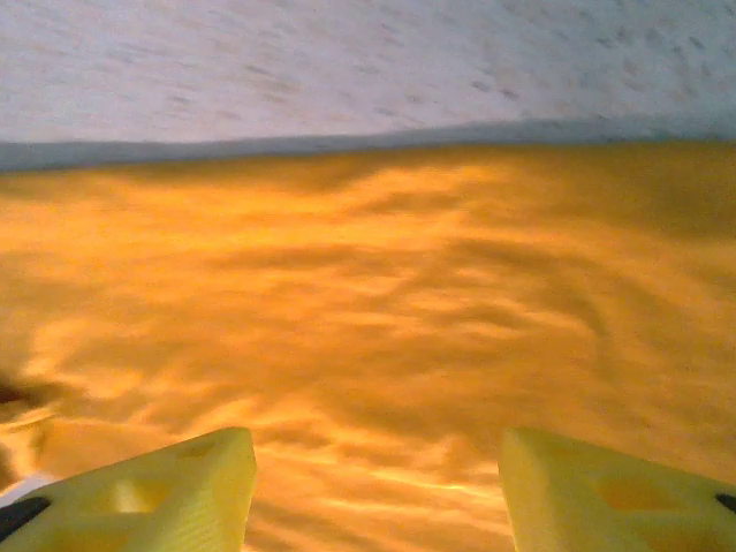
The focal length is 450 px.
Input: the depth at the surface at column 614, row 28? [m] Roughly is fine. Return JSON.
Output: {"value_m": 0.11}
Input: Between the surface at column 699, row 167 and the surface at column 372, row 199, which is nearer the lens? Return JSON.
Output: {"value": "surface at column 699, row 167"}
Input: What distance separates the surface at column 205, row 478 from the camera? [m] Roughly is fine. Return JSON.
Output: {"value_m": 0.07}
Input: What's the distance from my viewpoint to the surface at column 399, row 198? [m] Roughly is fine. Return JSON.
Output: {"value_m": 0.14}
